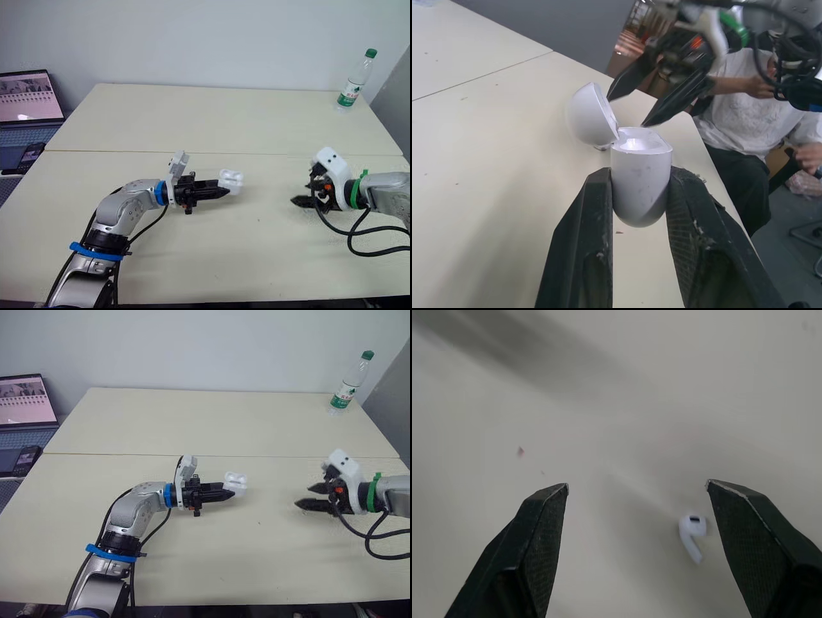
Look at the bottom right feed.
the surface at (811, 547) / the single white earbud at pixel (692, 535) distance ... 9.2 cm
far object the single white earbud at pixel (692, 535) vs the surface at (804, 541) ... The single white earbud at pixel (692, 535)
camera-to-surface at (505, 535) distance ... 6.5 cm
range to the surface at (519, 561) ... 5.8 cm
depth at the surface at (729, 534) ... 8.2 cm
